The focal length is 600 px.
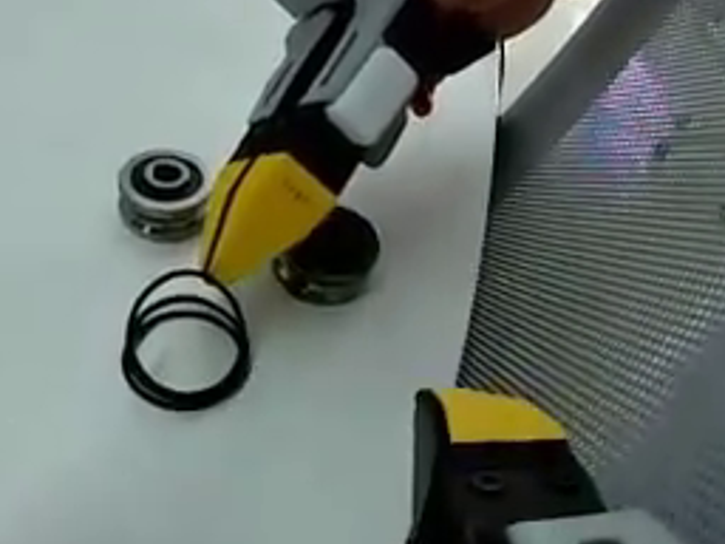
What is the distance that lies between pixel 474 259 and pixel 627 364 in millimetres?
91

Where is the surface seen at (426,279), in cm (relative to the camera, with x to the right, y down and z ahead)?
(2.9, 0.4, 26.8)

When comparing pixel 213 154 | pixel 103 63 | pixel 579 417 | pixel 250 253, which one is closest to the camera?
pixel 250 253

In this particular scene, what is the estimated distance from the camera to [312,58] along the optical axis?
0.24 meters

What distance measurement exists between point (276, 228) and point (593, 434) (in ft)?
0.50

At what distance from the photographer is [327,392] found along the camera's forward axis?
219mm

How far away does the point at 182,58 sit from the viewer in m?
0.35

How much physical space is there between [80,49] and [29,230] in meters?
0.17

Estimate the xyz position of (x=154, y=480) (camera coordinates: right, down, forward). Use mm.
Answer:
(-61, 70, 179)

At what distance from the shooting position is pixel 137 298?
0.22m

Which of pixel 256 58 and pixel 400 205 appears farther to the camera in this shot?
pixel 256 58

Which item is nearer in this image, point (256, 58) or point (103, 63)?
point (103, 63)

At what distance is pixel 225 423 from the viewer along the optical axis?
199 millimetres

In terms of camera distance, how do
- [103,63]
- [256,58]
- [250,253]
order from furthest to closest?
[256,58]
[103,63]
[250,253]

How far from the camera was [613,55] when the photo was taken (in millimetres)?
320

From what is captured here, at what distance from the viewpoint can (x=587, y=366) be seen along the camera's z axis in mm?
243

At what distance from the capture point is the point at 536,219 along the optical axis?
1.041ft

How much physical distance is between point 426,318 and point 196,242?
10.3 centimetres

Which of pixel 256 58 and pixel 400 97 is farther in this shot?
pixel 256 58

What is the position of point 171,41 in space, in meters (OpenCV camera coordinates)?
(-0.122, -0.151, 0.356)

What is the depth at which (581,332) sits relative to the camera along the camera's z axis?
25.4cm

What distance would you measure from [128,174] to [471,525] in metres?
0.21

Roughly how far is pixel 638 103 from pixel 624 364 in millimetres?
141
